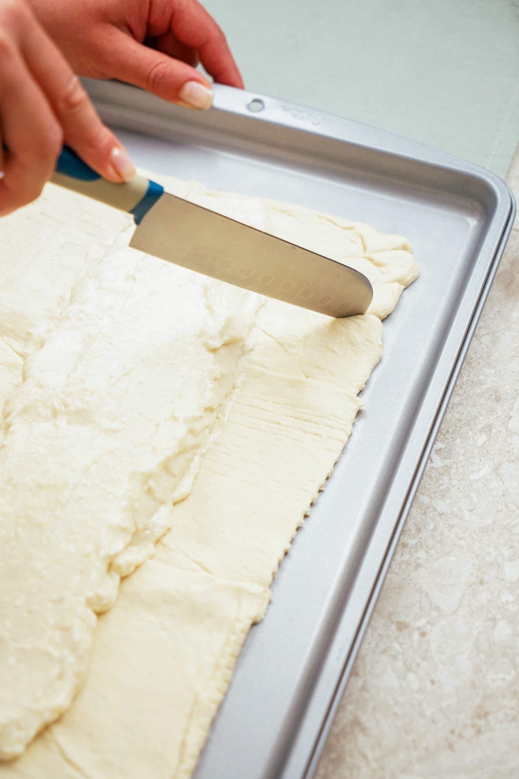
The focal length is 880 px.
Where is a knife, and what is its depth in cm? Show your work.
Location: (222, 245)
Edges: (56, 172), (366, 308)
Size in pixels = √((366 − 56)² + (308 − 172)²) = 339 px
Real size ≈ 16.5 cm
Depth = focal length × real size / size in pixels = 880 × 16.5 / 339 = 42.8 cm
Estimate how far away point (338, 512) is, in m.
0.435
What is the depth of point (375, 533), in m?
0.416
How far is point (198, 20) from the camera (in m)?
0.552
